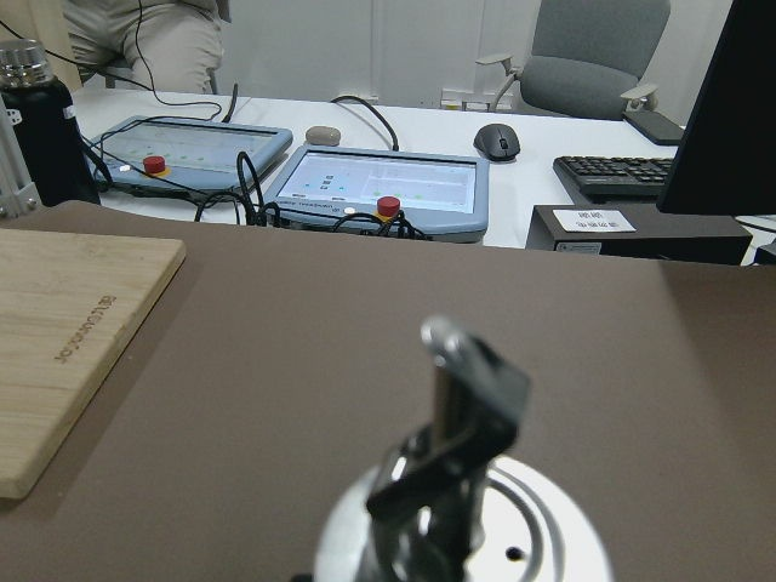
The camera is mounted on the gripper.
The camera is 26.6 cm above the work surface.
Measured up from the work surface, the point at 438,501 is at 9.8 cm.
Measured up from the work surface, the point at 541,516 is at 6.6 cm.
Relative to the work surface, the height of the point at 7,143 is 7.4 cm.
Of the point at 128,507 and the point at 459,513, the point at 459,513 is higher.
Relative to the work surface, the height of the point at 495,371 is 14.2 cm.
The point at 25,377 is 1.7 cm above the work surface.
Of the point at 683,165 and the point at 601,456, the point at 683,165 is higher.
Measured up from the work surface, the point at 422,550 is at 7.8 cm.
